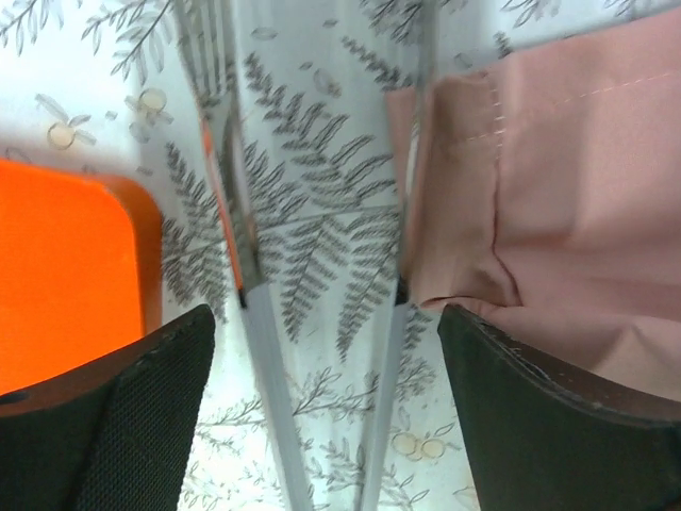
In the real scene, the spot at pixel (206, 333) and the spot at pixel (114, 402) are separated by 5.8cm, point to point.
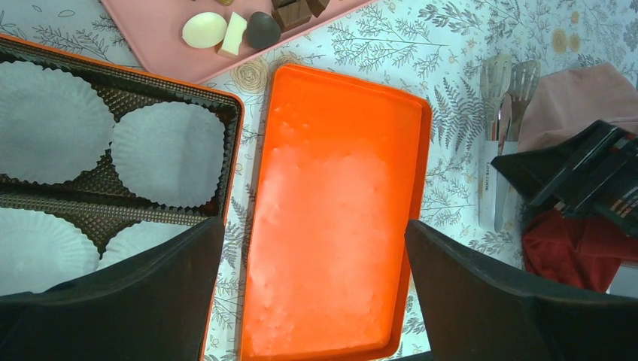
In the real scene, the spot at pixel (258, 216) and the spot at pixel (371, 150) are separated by 15.1cm, point to point.
